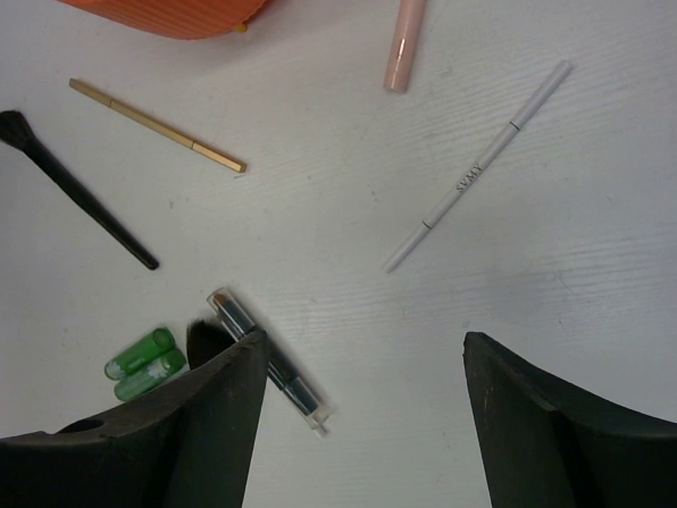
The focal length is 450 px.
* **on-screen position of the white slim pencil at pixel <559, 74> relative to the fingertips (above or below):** above
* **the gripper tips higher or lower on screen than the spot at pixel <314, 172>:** lower
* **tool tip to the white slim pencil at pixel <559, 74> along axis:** 15.2 centimeters
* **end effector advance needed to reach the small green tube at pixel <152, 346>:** 10.6 centimeters
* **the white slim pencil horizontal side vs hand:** right
